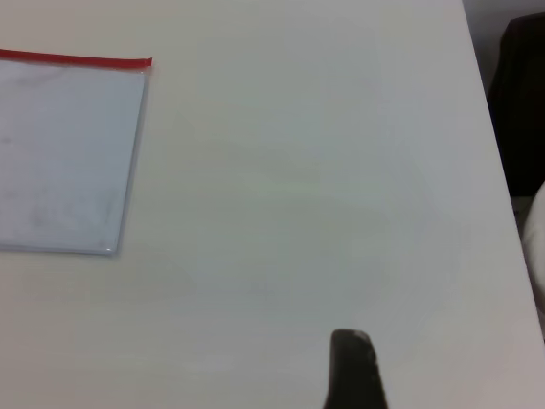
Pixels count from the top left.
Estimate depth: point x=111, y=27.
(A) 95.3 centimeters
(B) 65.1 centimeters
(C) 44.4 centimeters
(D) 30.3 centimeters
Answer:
B
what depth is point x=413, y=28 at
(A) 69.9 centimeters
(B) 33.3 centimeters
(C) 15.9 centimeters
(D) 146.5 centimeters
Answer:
A
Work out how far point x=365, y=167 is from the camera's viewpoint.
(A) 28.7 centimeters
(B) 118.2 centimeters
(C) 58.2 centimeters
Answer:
C
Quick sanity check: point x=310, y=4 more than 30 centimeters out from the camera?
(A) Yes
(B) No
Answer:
A
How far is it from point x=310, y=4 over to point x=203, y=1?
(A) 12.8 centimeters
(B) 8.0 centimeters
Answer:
A
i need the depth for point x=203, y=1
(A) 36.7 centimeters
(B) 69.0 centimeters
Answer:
B
